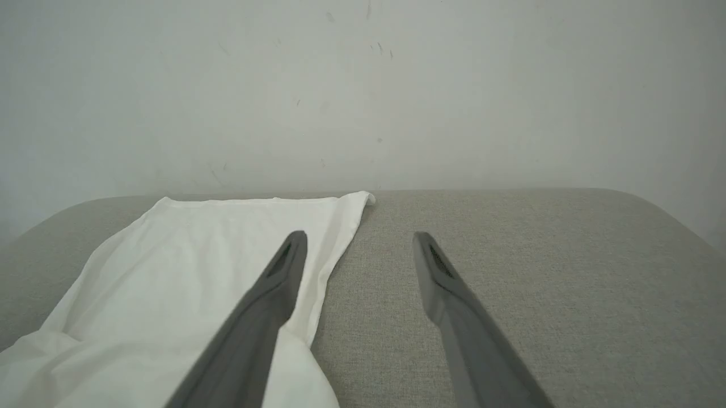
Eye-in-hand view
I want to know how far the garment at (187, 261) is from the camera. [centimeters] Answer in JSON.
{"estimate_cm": 33.0}

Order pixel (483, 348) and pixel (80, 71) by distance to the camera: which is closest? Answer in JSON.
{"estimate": "pixel (483, 348)"}

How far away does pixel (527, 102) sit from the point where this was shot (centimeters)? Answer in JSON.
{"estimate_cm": 49.1}

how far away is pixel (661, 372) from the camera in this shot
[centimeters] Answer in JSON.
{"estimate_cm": 19.7}

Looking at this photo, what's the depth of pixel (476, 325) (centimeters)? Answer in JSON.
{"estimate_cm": 6.8}

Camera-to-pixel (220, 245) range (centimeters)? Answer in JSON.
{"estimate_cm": 35.1}

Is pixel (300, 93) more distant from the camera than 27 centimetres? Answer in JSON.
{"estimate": true}

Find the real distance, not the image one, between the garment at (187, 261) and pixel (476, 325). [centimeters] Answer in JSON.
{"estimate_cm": 35.5}

